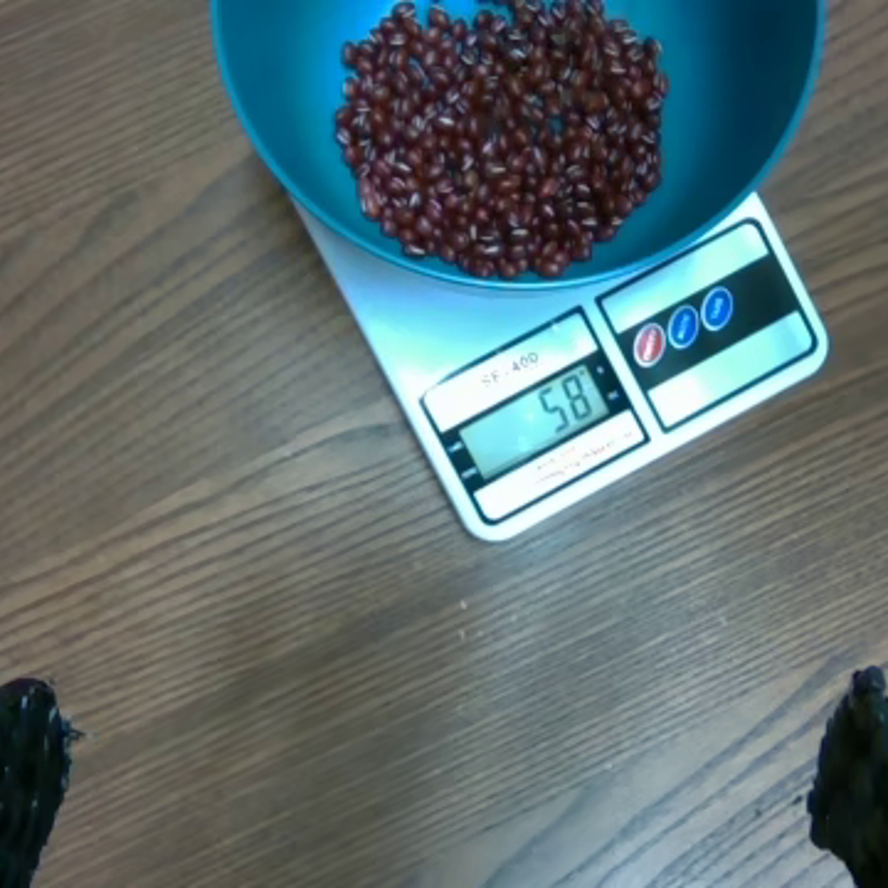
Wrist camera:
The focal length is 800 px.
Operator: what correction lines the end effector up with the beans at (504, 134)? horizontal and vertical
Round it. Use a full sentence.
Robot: You point straight at the beans at (504, 134) after moving 2 cm right and 5 cm up.
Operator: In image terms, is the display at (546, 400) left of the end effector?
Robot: No.
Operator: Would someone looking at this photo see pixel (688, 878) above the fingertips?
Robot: No.
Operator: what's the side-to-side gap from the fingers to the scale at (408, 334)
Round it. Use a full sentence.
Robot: To be in line with the scale at (408, 334), the fingertips should slide 2 cm left.
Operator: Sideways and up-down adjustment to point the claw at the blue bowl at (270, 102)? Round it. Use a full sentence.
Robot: Relative to where the gripper currently aims, the blue bowl at (270, 102) lies 6 cm left and 6 cm up.
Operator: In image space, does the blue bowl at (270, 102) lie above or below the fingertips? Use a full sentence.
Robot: In the shot, the blue bowl at (270, 102) is above the fingertips.
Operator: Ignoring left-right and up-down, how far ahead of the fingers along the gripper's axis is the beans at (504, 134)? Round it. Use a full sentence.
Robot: To be level with the beans at (504, 134), the gripper must still advance 22 cm.
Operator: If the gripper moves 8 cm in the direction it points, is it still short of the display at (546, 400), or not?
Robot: Yes.
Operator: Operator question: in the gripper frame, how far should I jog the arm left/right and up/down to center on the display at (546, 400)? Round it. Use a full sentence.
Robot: To center the display at (546, 400) on the tool axis, the gripper moves 3 cm right and 4 cm down.
